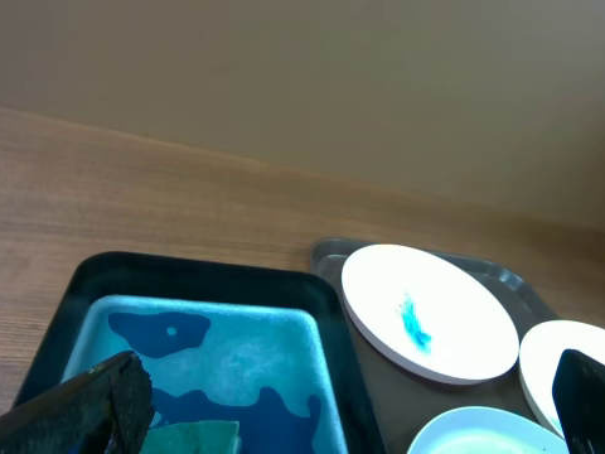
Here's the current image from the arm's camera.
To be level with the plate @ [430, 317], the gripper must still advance 25.9 cm.
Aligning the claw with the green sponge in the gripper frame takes 8.3 cm left and 14.3 cm down.
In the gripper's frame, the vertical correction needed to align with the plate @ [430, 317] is 18.9 cm down.
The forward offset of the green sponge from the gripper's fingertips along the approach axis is 8.9 cm.
